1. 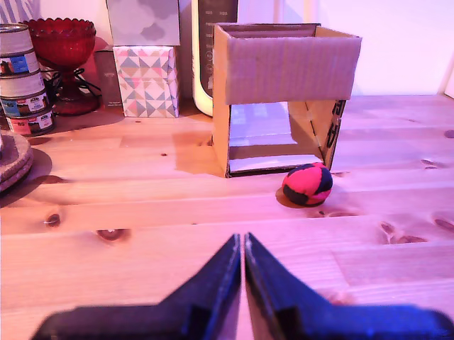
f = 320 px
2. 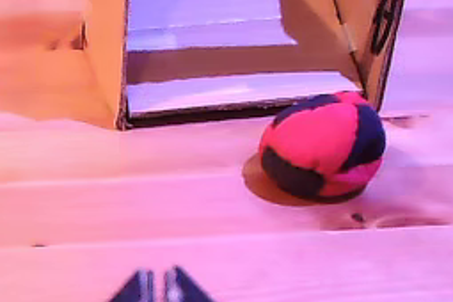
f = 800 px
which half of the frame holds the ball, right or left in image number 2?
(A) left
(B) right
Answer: (B) right
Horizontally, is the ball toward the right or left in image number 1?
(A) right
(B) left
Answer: (A) right
